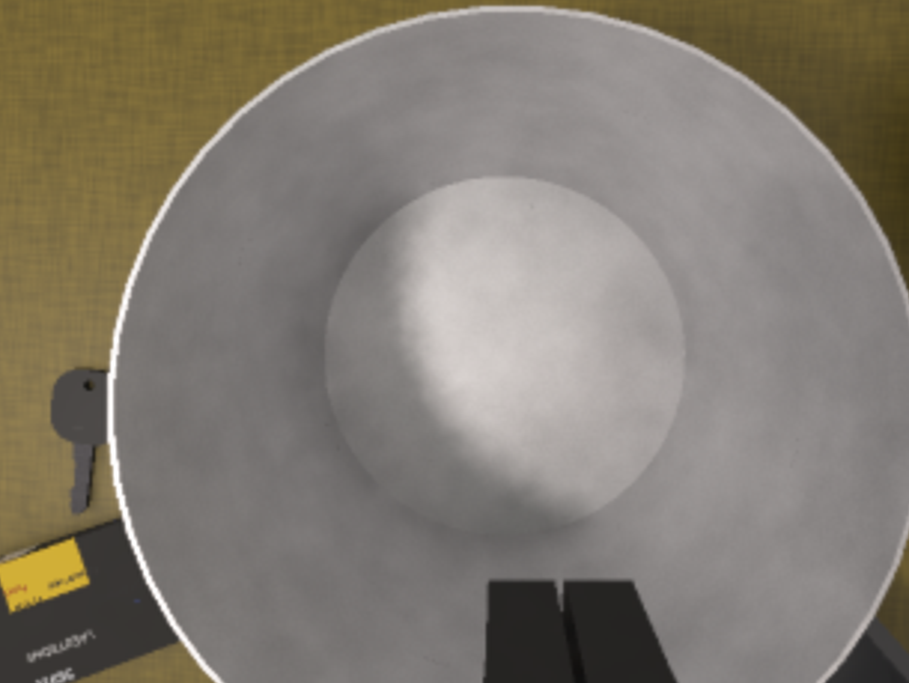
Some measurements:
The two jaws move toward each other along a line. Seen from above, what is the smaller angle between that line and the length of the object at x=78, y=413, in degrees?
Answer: 82
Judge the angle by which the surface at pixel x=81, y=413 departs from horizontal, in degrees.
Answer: 0
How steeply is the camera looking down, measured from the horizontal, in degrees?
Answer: 84
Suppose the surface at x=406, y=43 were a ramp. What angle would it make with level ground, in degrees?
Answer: 89
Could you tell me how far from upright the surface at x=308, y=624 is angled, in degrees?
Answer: 5
